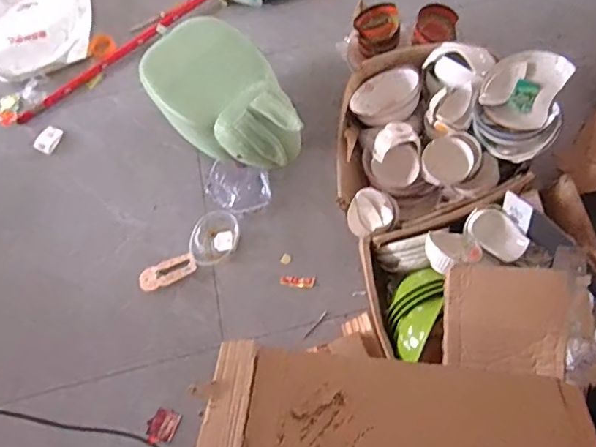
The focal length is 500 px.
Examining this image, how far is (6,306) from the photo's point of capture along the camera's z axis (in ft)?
4.996

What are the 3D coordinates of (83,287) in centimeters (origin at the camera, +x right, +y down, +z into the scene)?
(-56.8, 17.1, 144.3)

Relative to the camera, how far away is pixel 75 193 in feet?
4.977

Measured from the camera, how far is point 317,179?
1.330 m

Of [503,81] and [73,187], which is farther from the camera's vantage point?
[73,187]

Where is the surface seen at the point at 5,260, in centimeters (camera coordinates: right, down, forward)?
(-83.1, 10.6, 157.8)

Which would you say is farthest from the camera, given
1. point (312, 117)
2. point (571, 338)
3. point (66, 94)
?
point (66, 94)

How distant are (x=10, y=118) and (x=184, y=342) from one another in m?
0.899

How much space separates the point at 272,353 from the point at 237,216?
0.692 meters

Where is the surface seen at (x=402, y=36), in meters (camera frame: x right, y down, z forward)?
(0.302, -0.536, 1.382)

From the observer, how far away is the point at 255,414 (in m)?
0.594

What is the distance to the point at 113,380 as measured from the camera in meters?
1.308

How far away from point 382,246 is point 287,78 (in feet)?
2.224

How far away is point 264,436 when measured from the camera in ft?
1.904

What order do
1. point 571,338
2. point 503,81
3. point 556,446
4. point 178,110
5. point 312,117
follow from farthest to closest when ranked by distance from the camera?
point 312,117, point 178,110, point 503,81, point 571,338, point 556,446

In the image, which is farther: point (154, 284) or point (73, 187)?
point (73, 187)

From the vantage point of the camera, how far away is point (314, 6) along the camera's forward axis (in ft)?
5.015

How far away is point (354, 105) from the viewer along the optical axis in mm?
1213

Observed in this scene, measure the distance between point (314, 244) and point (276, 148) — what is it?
0.291 metres

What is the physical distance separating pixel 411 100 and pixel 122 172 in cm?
88.8

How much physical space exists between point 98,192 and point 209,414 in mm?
1110

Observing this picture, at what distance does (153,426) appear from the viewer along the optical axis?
1.209 meters

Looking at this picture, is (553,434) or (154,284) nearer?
(553,434)
